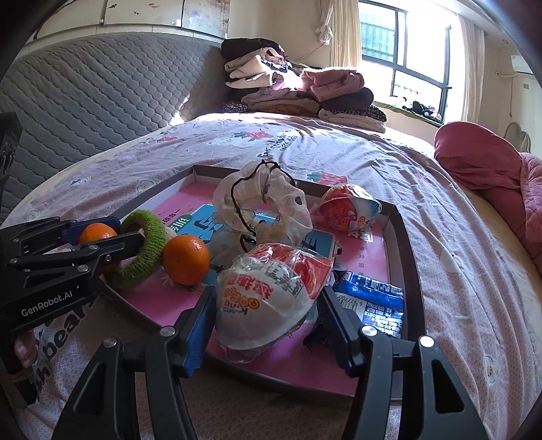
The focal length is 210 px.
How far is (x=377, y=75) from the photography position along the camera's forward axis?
2.044 meters

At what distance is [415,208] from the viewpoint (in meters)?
0.279

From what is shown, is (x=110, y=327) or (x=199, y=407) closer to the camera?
(x=199, y=407)

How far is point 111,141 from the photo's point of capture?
0.559m

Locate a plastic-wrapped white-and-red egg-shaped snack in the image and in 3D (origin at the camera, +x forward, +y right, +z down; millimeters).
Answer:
(271, 298), at (90, 1, 27)

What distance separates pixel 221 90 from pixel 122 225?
1289 millimetres

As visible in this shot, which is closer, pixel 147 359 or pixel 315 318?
pixel 147 359

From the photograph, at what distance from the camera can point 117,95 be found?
0.501 m

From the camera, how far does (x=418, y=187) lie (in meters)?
0.327

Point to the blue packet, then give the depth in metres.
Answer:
[373, 298], 0.118 metres

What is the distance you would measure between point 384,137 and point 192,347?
97.2cm

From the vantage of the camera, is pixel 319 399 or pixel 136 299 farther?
pixel 136 299

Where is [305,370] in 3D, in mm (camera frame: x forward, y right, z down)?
(106, 22, 81)

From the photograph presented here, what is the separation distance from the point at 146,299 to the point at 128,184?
0.253m

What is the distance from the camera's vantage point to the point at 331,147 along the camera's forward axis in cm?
48.0

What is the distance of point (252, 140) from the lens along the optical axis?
48.3 cm

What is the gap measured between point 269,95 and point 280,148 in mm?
850

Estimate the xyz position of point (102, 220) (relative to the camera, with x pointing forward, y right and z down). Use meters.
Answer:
(0.137, -0.144, -0.015)

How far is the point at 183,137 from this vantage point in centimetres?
53.1
